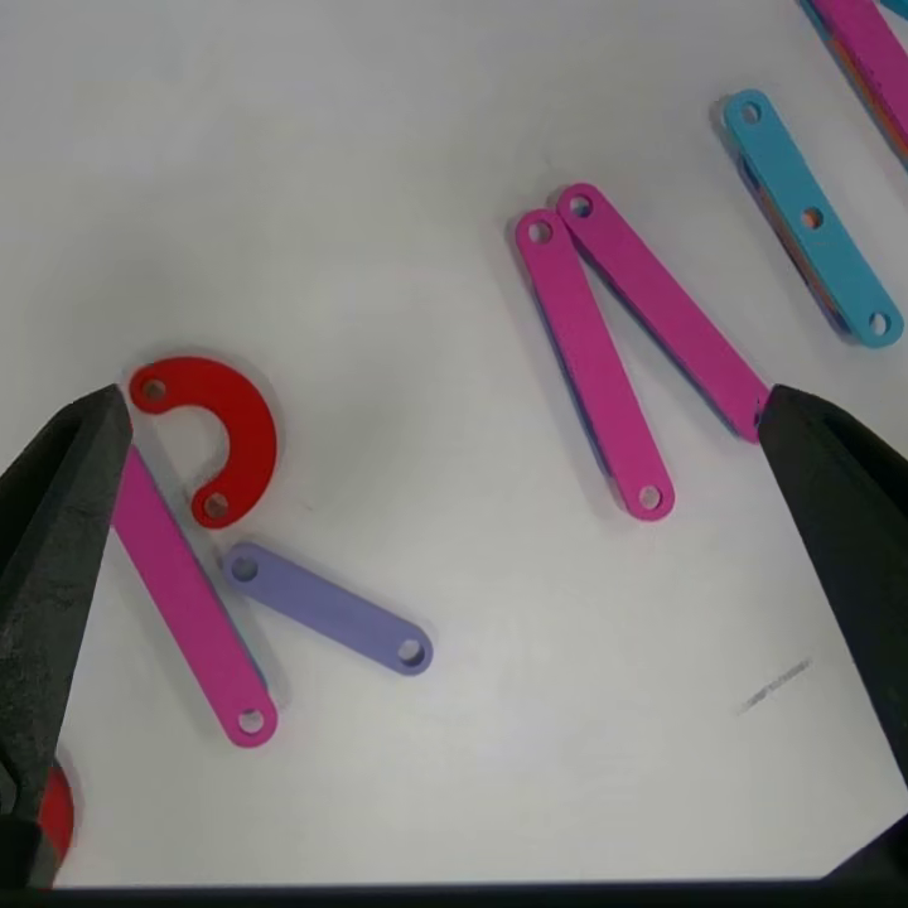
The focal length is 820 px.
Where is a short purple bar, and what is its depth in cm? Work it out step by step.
Position in the image: (325, 608)
Edges: (223, 555), (430, 660)
Size in the image = √((430 − 223)² + (660 − 555)²) = 232 px
True size ≈ 8.9 cm
Distance = focal length × true size / size in the image = 820 × 8.9 / 232 = 31.5 cm
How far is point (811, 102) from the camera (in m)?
0.342
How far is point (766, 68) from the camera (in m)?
0.342
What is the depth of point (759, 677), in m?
0.324
